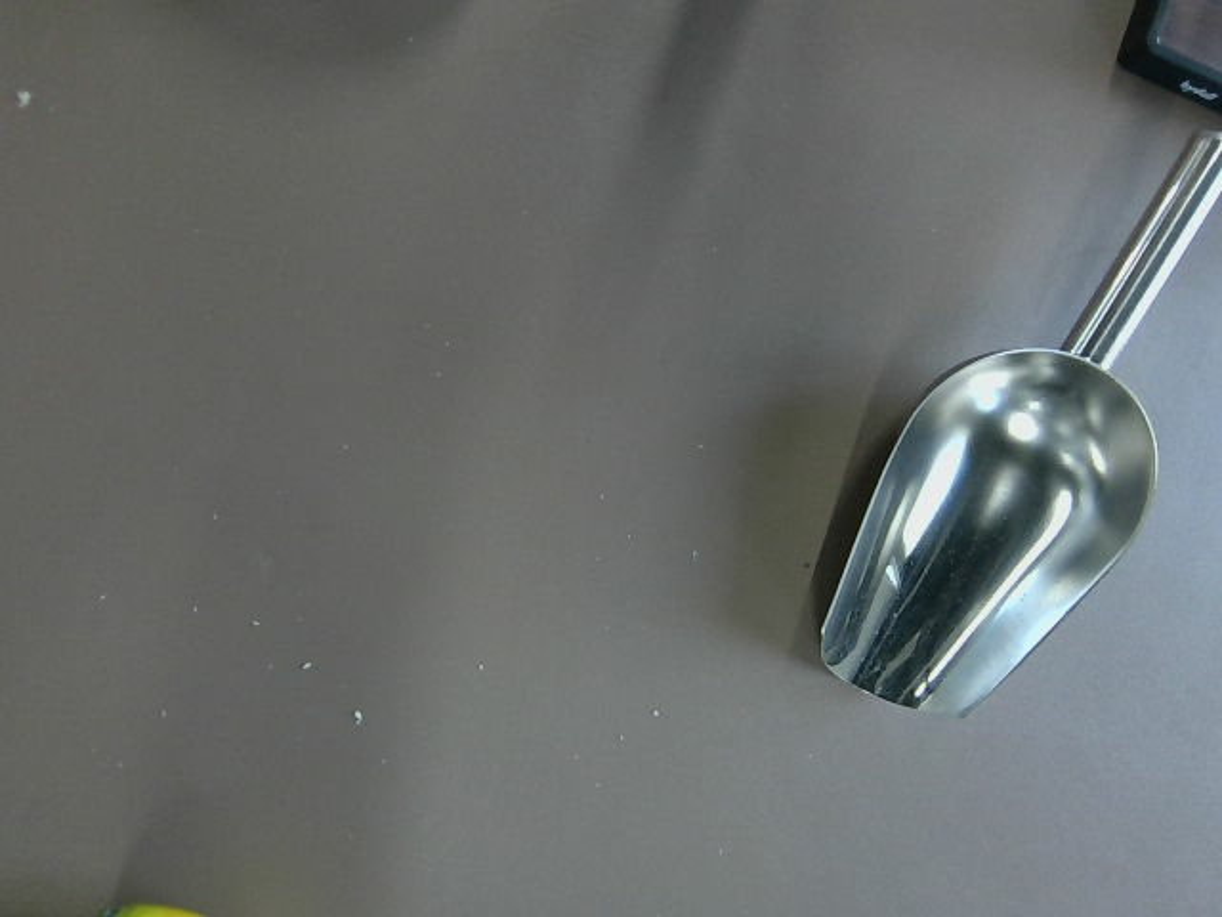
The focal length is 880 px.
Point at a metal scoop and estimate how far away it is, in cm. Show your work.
Location: (1016, 488)
Edges: (980, 359), (1144, 513)
Apparent span = sqrt((1144 - 980)**2 + (513 - 359)**2) = 225 px
Physical span ~ 8.5 cm
Distance from the camera = focal length * physical span / apparent span = 880 * 8.5 / 225 = 33.2 cm
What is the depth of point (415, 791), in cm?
33.7
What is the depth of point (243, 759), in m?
0.330
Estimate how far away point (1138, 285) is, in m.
0.318
